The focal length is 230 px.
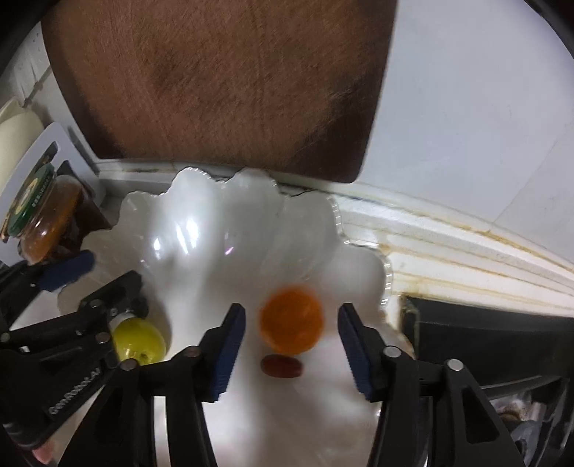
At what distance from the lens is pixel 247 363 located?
159 millimetres

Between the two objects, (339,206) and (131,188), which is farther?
(131,188)

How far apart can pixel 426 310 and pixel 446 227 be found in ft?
0.266

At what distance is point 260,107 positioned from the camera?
0.104m

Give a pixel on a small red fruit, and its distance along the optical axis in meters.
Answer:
[282, 366], 0.144 meters

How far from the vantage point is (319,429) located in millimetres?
114

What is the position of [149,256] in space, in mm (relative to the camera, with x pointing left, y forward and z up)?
(134, 191, -20)

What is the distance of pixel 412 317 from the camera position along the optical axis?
171mm

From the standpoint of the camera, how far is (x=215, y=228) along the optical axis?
0.201 meters

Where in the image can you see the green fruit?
(140,341)

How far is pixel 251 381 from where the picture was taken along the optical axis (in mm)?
151

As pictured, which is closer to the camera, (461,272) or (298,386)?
(298,386)

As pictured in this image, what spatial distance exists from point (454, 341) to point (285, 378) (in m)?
0.163

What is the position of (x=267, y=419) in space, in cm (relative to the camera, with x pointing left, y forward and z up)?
(1.6, 13.2, -14.4)

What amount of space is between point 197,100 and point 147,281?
0.558ft

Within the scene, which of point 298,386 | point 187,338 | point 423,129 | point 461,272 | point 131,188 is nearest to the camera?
point 423,129

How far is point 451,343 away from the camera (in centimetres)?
15.3

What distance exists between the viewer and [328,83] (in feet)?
0.277

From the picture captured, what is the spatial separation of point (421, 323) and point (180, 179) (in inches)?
9.92
